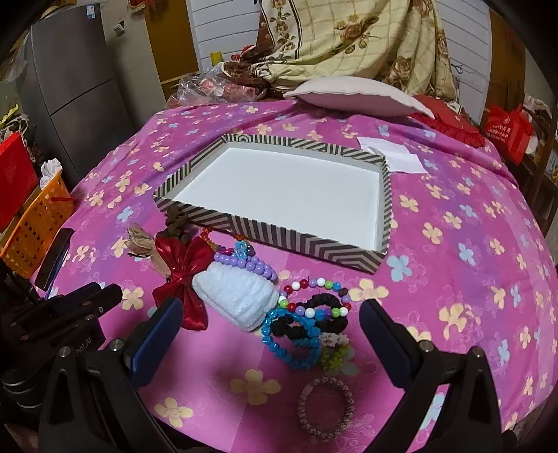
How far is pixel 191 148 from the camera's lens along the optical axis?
0.436 m

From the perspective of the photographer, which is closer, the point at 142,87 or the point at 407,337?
the point at 407,337

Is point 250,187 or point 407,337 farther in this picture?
point 250,187

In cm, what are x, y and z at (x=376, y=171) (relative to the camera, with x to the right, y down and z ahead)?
(19.8, -12.3, 34.4)

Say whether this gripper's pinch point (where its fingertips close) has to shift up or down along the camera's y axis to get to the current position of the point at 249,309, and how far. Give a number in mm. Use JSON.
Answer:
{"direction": "down", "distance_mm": 28}

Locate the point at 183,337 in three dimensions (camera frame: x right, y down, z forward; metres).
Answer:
(-0.092, 0.108, 0.201)

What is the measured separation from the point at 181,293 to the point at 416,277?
0.891 feet

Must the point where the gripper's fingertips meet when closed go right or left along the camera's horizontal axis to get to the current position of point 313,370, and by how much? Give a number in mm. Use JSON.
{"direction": "right", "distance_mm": 41}

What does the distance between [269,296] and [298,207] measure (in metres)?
0.153

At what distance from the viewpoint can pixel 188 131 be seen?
22.28 inches

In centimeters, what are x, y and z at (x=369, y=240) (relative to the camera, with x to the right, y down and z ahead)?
(13.0, 0.2, 25.4)

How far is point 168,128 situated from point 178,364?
70.8cm

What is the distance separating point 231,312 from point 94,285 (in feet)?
0.474

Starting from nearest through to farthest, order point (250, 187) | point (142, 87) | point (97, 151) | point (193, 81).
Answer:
1. point (250, 187)
2. point (193, 81)
3. point (97, 151)
4. point (142, 87)

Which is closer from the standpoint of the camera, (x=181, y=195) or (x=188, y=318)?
(x=188, y=318)

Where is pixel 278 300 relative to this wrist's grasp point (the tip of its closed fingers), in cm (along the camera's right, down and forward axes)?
(0.8, 2.5, 7.6)

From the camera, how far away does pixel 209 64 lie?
0.923 metres

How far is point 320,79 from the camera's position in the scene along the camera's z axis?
0.472m

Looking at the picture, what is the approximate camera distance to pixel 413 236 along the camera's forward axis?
252 mm

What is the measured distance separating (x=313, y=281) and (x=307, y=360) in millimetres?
86

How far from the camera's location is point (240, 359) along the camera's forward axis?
18.4 cm

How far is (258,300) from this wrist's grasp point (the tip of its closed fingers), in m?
0.065

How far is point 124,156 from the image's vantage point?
53.1cm

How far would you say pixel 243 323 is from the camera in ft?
0.602

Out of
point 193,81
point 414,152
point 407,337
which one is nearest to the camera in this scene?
point 407,337

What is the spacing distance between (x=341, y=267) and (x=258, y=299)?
4.24 inches

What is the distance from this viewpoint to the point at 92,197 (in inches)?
16.54
